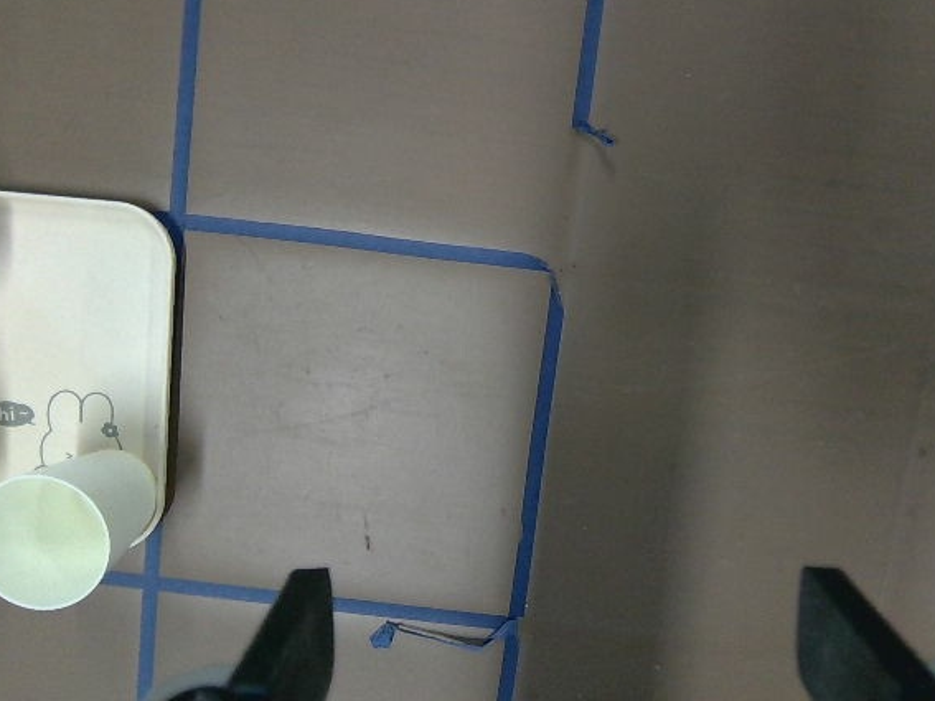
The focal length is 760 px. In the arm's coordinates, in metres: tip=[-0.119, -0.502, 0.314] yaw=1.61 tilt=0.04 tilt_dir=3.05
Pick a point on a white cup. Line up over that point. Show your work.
White cup: at (60, 523)
Going straight down, the gripper lands at: (535, 360)
Gap right in the image ≈ -0.298 m
Gap up in the image ≈ -0.095 m
Image right, in the arm's axes = (cos(yaw), sin(yaw)) = (cos(1.61), sin(1.61)) = (-0.039, 0.999)
Image up, in the arm's axes = (-sin(yaw), cos(yaw)) = (-0.999, -0.039)
Move = gap right * image right + gap up * image up = -0.298 * (-0.039, 0.999) + (-0.095) * (-0.999, -0.039) = (0.107, -0.294) m
New position = tip + move = (-0.119, -0.502) + (0.107, -0.294) = (-0.012, -0.796) m
Distance to move = sqrt(0.107^2 + (-0.294)^2) = 0.313 m
Already lined up (within 0.02 m)? 0.313 >= 0.02, so no
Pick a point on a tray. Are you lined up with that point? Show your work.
Tray: at (78, 272)
Going straight down, the gripper lands at: (535, 360)
Gap right in the image ≈ -0.284 m
Gap up in the image ≈ 0.060 m
Image right, in the arm's axes = (cos(yaw), sin(yaw)) = (cos(1.61), sin(1.61)) = (-0.039, 0.999)
Image up, in the arm's axes = (-sin(yaw), cos(yaw)) = (-0.999, -0.039)
Move = gap right * image right + gap up * image up = -0.284 * (-0.039, 0.999) + 0.060 * (-0.999, -0.039) = (-0.049, -0.286) m
New position = tip + move = (-0.119, -0.502) + (-0.049, -0.286) = (-0.168, -0.788) m
Distance to move = sqrt((-0.049)^2 + (-0.286)^2) = 0.290 m
Lined up (within 0.02 m)? 0.290 >= 0.02, so no
